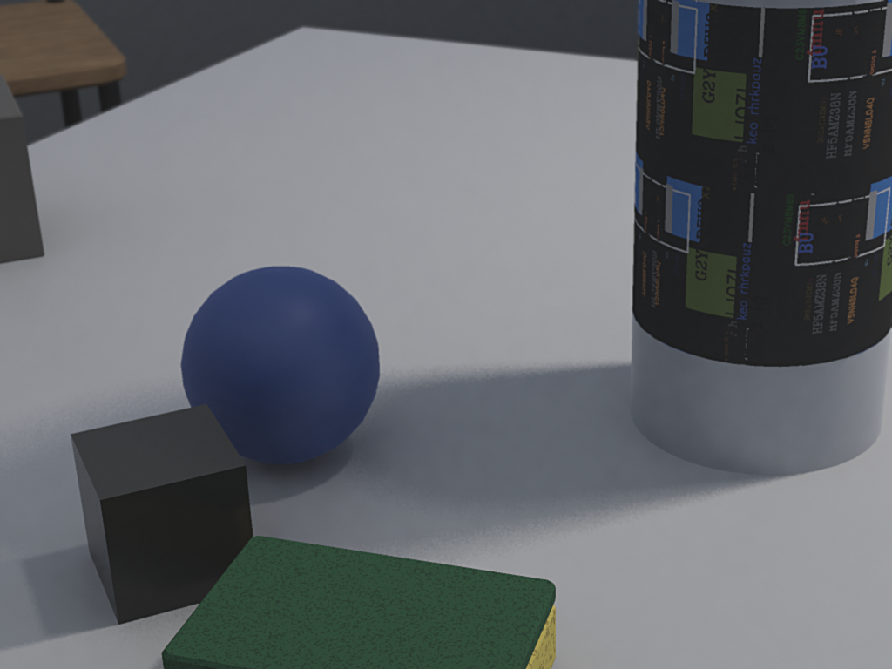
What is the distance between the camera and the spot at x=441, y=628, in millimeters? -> 388mm
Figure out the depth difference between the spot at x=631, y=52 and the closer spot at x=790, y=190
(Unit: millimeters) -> 3201mm
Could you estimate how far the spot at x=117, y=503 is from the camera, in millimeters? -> 423mm
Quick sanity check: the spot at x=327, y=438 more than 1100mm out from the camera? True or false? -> False
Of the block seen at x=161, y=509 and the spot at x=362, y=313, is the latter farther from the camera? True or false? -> True
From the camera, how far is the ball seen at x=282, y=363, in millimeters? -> 479mm
